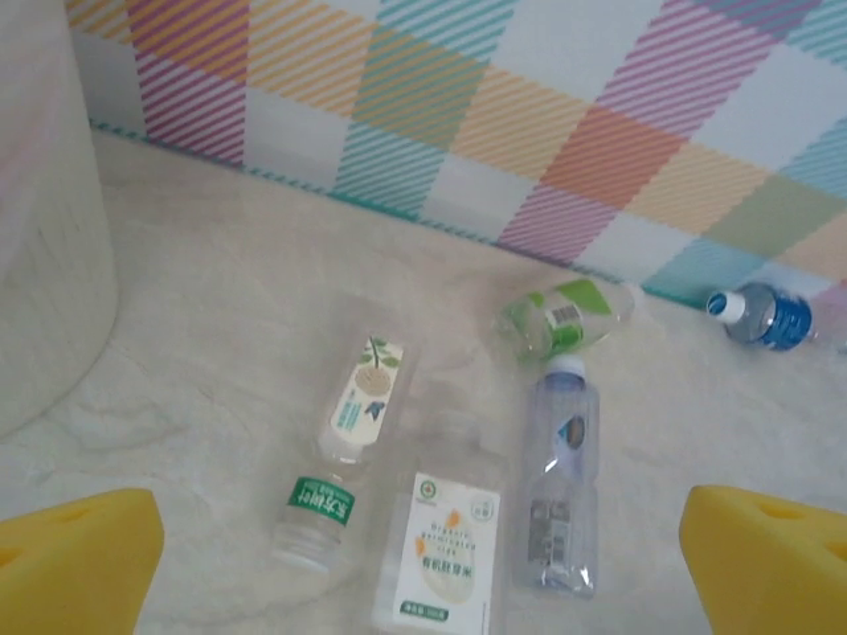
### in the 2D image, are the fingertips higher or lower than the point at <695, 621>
The fingertips are higher in the 2D image.

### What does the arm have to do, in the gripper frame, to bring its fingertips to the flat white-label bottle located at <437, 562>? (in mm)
Shift 13 mm to the right, 198 mm down and 149 mm forward.

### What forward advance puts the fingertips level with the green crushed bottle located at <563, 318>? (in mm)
Roughly 317 mm.

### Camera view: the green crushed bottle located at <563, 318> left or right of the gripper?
My answer: right.

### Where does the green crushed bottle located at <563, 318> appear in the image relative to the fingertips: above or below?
The green crushed bottle located at <563, 318> appears above the fingertips in the image.

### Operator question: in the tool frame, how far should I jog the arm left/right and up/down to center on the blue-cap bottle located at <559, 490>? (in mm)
The in-plane displacement from the gripper axis to the blue-cap bottle located at <559, 490> amounts to 100 mm to the right and 194 mm down.

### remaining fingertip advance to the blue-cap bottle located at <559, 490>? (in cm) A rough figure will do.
Approx. 20 cm.

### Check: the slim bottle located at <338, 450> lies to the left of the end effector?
yes

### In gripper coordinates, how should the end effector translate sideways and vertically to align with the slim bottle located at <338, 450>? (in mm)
The sideways and vertical offset from the gripper's axis to the slim bottle located at <338, 450> is 49 mm to the left and 146 mm down.

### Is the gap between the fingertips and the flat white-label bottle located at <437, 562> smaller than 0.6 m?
yes

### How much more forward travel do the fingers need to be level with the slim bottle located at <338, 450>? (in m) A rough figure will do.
Estimated 0.19 m.

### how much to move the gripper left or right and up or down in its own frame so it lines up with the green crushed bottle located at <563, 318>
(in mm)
Aligning the claw with the green crushed bottle located at <563, 318> in the gripper's frame takes 121 mm to the right and 115 mm down.

